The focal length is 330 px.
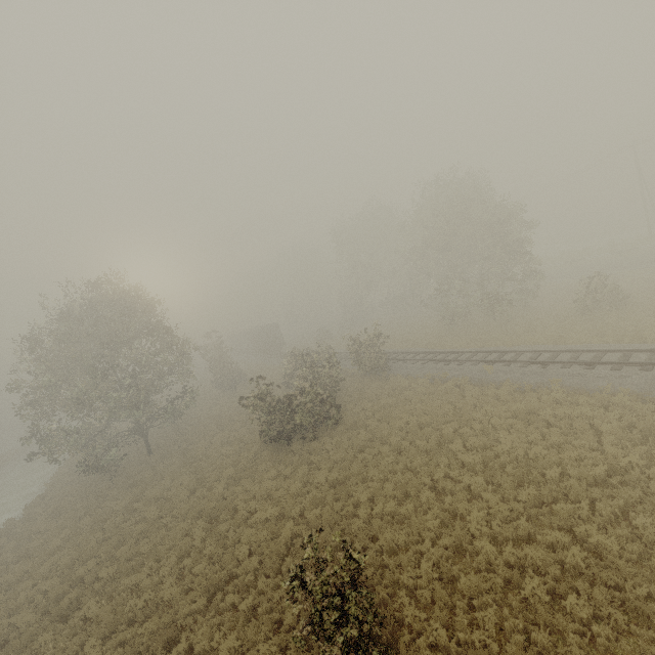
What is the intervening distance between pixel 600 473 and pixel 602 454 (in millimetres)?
1500

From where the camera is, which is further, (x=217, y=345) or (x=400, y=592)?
(x=217, y=345)

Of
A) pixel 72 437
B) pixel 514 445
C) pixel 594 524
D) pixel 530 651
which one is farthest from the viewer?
pixel 72 437

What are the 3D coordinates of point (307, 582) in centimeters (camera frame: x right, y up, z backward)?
(-45, -573, -736)

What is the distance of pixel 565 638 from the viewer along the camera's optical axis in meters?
7.21

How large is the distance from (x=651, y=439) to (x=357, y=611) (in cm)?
1175

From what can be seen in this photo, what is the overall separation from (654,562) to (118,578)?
18.6m

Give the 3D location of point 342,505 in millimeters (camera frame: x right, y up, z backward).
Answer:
(616, -7370, -13594)

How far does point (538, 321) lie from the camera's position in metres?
26.2

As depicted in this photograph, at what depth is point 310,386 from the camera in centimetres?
2023

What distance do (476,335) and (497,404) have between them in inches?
512

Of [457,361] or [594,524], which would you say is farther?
[457,361]

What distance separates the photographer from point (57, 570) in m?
15.9

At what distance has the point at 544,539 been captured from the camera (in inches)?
360

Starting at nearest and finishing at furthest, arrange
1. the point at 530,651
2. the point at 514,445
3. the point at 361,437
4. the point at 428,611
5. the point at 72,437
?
the point at 530,651 < the point at 428,611 < the point at 514,445 < the point at 361,437 < the point at 72,437

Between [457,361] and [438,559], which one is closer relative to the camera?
[438,559]

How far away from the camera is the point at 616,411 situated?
506 inches

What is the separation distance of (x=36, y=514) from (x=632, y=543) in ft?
107

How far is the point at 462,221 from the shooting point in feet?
93.8
